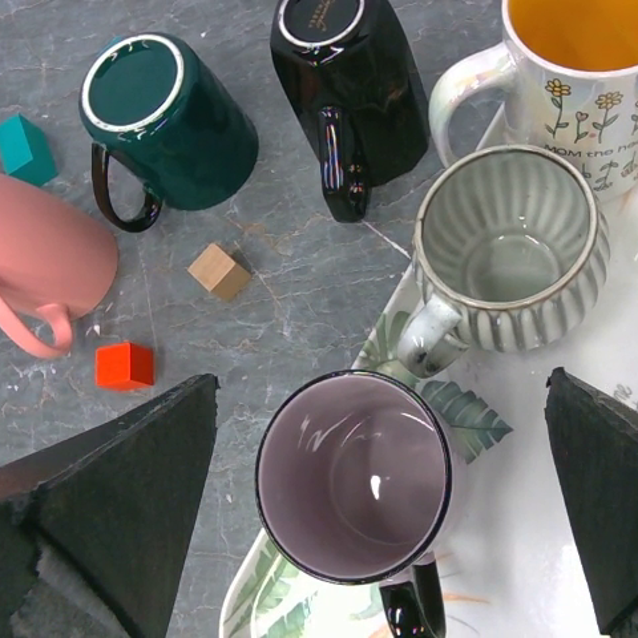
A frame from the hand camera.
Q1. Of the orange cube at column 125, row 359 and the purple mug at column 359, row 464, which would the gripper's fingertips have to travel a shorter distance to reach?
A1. The purple mug

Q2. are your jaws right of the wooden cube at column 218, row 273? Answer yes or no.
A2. Yes

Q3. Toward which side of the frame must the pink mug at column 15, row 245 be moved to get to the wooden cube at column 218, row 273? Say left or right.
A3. Right

